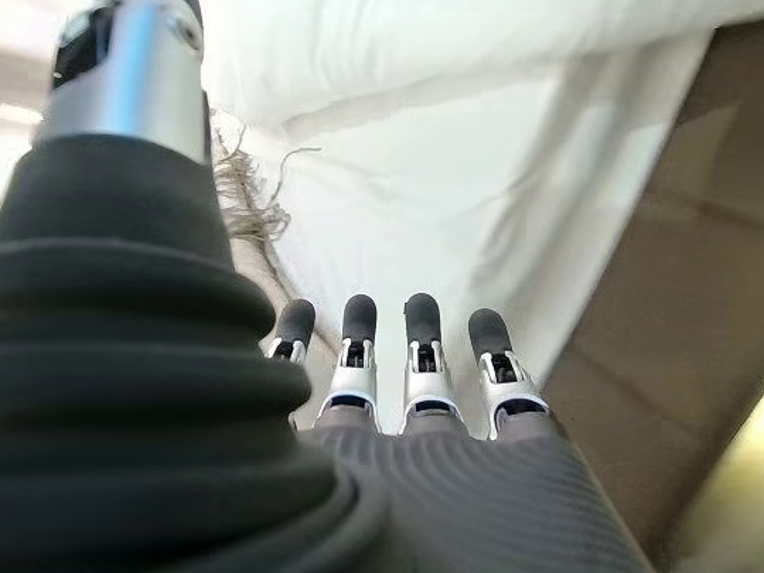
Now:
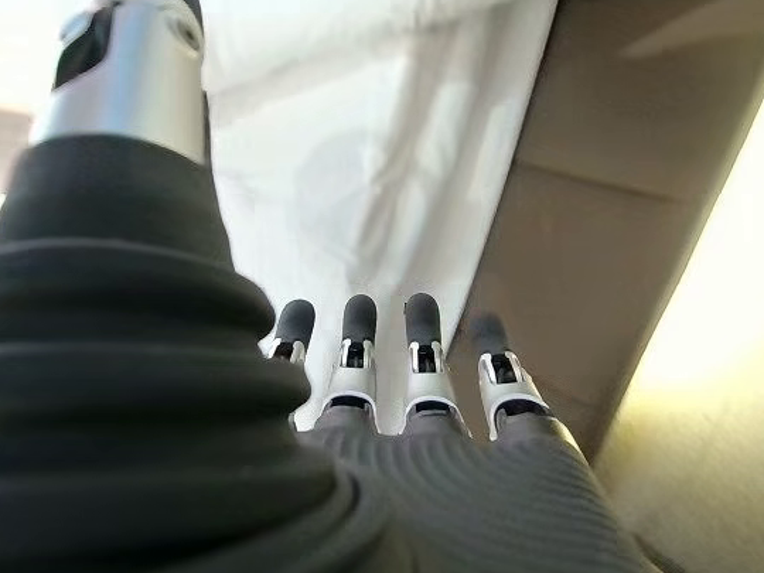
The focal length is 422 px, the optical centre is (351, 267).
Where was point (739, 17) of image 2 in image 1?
out of view
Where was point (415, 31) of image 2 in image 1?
[572, 58]
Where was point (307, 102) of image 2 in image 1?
[449, 113]
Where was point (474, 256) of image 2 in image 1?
[593, 272]
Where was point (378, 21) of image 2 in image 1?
[538, 46]
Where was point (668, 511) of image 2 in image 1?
[763, 555]
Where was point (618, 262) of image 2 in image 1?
[753, 295]
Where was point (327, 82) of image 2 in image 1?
[473, 96]
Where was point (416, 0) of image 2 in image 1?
[581, 30]
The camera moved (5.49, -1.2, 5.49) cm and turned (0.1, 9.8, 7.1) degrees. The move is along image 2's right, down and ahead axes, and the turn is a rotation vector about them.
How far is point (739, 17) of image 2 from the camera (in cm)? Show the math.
Match in image 1: out of view, so can't triangulate
Depth by eye ≈ 33.2 cm
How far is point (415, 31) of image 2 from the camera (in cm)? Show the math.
Match in image 1: (572, 58)
Lens distortion: small
With the camera's turn undone = (572, 58) rotated by (-0.1, -9.8, -7.1) degrees = (462, 53)
Disparity in x = 462 - 415 = 47 px
Pixels from centre = 462 - 351 = 111 px
Depth = (focal length · move right - pixels from centre · move ahead) / disparity = (422 · 5.49 - 111 · 5.49) / 47 = (2316.78 - 609.39) / 47 = 1707.39 / 47 = 36.3 cm
